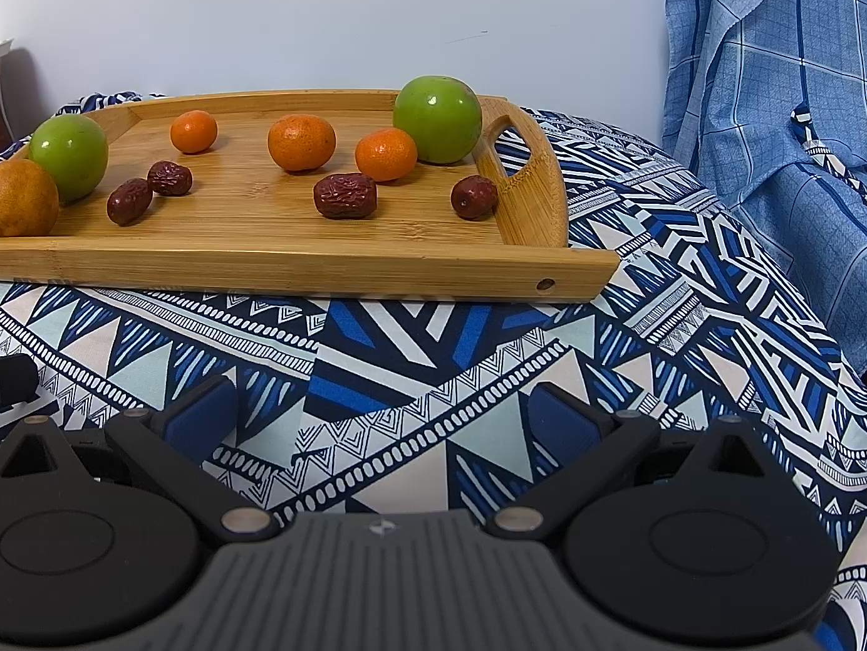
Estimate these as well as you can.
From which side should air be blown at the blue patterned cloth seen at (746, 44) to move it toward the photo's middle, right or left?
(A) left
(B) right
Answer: B
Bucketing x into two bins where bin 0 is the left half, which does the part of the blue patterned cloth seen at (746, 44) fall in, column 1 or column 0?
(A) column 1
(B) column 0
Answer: A
